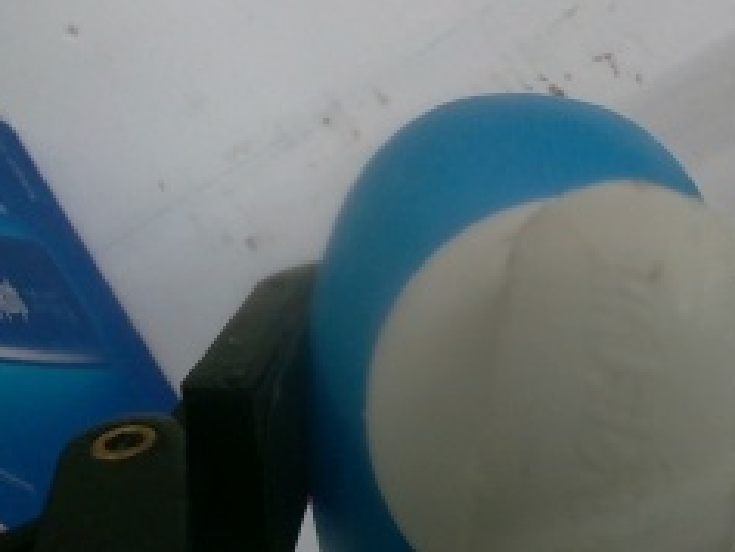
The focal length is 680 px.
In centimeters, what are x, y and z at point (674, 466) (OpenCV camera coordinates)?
(2.7, 1.7, 5.6)

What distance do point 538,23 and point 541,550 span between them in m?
0.346

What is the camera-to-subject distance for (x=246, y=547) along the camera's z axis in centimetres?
7.5

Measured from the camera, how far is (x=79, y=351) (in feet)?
0.986

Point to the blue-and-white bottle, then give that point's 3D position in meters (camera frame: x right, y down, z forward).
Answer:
(547, 392), at (0.015, 0.010, 0.056)

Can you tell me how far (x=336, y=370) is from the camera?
8.0 centimetres

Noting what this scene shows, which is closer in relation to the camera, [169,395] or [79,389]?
[79,389]

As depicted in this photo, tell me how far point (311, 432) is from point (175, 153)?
315 mm

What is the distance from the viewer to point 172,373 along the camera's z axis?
0.365m

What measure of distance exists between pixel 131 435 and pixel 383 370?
0.094 ft

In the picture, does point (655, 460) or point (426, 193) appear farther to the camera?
point (426, 193)

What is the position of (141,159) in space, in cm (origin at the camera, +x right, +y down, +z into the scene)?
(-12.0, -6.2, 37.5)

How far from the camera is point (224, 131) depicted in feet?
1.215

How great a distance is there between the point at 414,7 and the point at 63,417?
0.855 ft

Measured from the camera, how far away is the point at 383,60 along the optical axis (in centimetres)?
36.3

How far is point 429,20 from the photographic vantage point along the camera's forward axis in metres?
0.361

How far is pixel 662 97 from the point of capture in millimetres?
344

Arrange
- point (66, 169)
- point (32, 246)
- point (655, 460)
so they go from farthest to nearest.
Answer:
point (66, 169) → point (32, 246) → point (655, 460)
